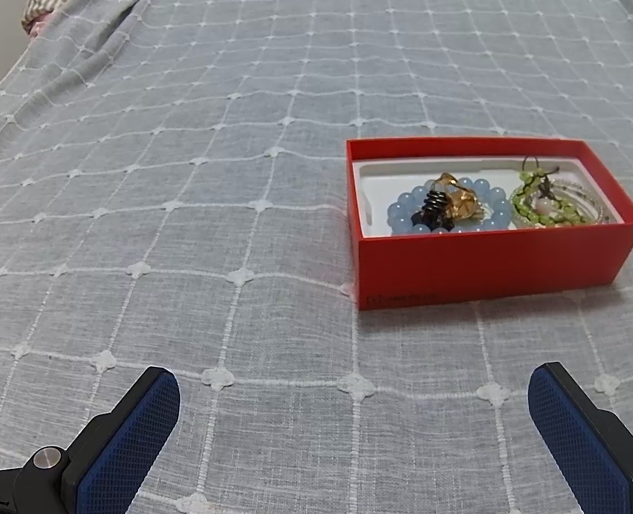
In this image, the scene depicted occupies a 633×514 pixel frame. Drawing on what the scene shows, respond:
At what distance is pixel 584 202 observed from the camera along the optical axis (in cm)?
23.2

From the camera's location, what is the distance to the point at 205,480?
170mm

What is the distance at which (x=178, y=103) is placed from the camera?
0.458m

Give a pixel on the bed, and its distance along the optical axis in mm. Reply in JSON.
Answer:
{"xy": [188, 145], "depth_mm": 381}

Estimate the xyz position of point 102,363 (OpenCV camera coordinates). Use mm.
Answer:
(-125, 61, 214)

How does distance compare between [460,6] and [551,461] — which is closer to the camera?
[551,461]

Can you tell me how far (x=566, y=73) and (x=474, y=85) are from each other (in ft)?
0.645

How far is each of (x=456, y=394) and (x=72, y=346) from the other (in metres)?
0.221

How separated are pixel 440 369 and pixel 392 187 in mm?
114

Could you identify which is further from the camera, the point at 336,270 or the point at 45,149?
the point at 45,149

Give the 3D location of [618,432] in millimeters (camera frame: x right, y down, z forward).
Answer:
(57, 35, 60)

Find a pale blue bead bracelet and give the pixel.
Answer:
[400,212]

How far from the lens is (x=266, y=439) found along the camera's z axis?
18.2 cm

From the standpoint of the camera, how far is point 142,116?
44.3 centimetres

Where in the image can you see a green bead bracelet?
(543,204)

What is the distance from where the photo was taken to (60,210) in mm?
324

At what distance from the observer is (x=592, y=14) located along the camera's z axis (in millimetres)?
564

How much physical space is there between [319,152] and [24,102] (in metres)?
0.490

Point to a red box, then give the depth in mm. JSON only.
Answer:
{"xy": [494, 251], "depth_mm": 202}

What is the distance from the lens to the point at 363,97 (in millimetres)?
426

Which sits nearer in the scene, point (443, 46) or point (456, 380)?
point (456, 380)
